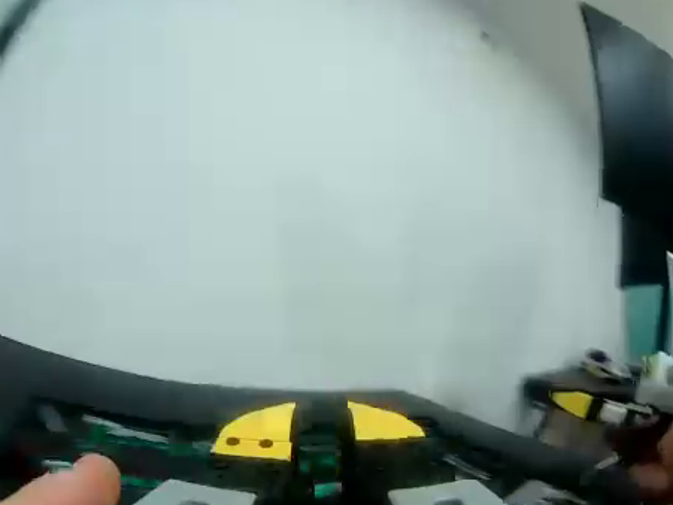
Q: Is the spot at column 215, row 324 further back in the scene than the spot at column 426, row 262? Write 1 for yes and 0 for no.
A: 0
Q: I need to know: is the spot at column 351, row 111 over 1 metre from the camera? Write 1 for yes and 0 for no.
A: 0
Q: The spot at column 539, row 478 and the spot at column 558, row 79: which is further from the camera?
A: the spot at column 558, row 79
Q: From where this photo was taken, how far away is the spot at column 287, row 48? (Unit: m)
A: about 0.683 metres
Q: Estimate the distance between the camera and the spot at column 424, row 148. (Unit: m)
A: about 0.862 metres
